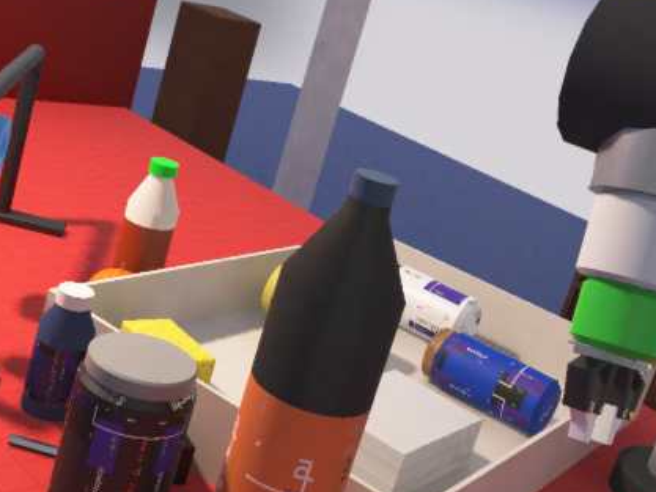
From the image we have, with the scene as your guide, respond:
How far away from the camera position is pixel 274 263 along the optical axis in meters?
1.289

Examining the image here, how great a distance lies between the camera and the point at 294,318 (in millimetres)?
715

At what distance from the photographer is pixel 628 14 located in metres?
0.629

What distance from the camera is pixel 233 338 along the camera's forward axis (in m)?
1.190

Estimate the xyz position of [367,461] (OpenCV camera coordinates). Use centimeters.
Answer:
(3.4, 18.8, 96.3)

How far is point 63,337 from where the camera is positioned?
35.24 inches

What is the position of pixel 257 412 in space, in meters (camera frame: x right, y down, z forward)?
(-0.048, 0.113, 0.741)

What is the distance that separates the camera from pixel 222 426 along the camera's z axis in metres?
0.890

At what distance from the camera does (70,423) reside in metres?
0.775

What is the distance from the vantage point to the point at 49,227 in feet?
4.343

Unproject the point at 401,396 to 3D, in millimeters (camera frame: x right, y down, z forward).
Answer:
(70, 144, 1052)

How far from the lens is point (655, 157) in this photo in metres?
0.618
